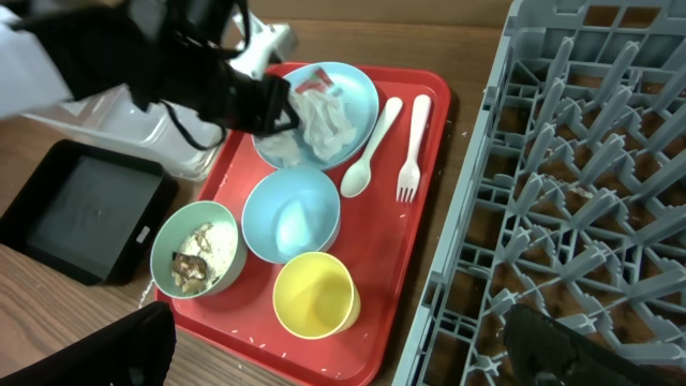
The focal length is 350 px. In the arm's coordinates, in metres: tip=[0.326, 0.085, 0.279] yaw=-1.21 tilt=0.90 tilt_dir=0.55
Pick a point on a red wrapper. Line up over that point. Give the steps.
Red wrapper: pixel (326, 78)
Where the gripper would land: (407, 348)
Offset right in the image ≈ -0.085 m
Offset up in the image ≈ 0.352 m
Image right, in the arm's axes = (cos(yaw), sin(yaw)) = (cos(-1.21), sin(-1.21)) = (0.353, -0.936)
Image up, in the arm's axes = (-sin(yaw), cos(yaw)) = (0.936, 0.353)
Move = offset right × image right + offset up × image up = -0.085 × (0.353, -0.936) + 0.352 × (0.936, 0.353) = (0.299, 0.204) m
Goal = tip + move = (0.326, 0.085) + (0.299, 0.204) = (0.625, 0.289) m
Length of the move = √(0.299² + 0.204²) = 0.362 m
Lined up before moving (within 0.02 m)? 0.362 ≥ 0.02, so no
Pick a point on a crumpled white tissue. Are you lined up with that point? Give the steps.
Crumpled white tissue: pixel (321, 121)
Where the gripper would land: (407, 348)
Offset right in the image ≈ -0.089 m
Offset up in the image ≈ 0.273 m
Image right, in the arm's axes = (cos(yaw), sin(yaw)) = (cos(-1.21), sin(-1.21)) = (0.353, -0.936)
Image up, in the arm's axes = (-sin(yaw), cos(yaw)) = (0.936, 0.353)
Move = offset right × image right + offset up × image up = -0.089 × (0.353, -0.936) + 0.273 × (0.936, 0.353) = (0.224, 0.180) m
Goal = tip + move = (0.326, 0.085) + (0.224, 0.180) = (0.550, 0.265) m
Length of the move = √(0.224² + 0.180²) = 0.287 m
Lined up (within 0.02 m)? 0.287 ≥ 0.02, so no
